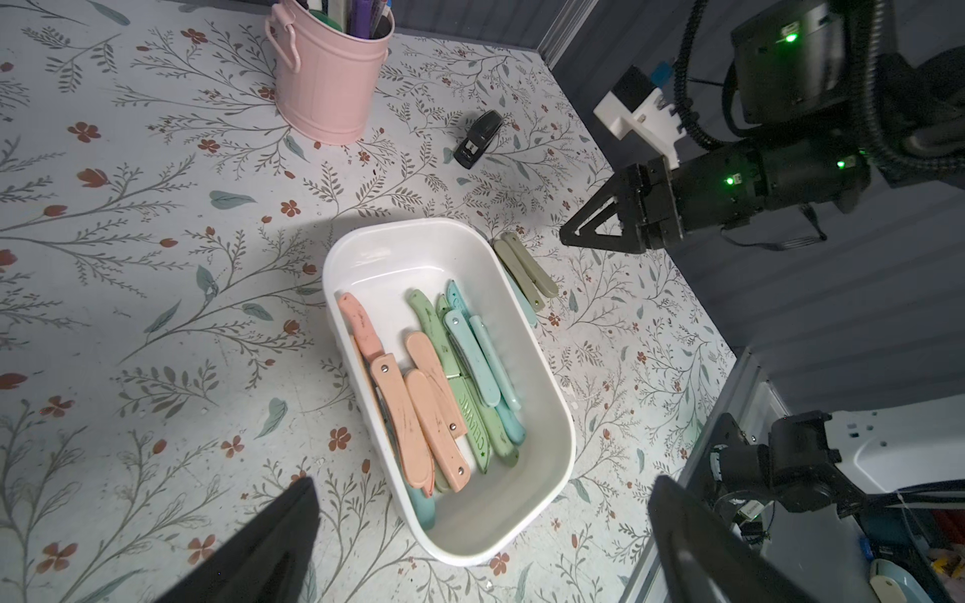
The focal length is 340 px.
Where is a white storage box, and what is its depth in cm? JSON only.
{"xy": [387, 260], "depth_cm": 32.1}
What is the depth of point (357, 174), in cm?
36.8
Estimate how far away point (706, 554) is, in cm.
7.1
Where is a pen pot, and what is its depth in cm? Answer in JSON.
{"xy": [326, 74], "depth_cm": 30.1}
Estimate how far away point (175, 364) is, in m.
0.233
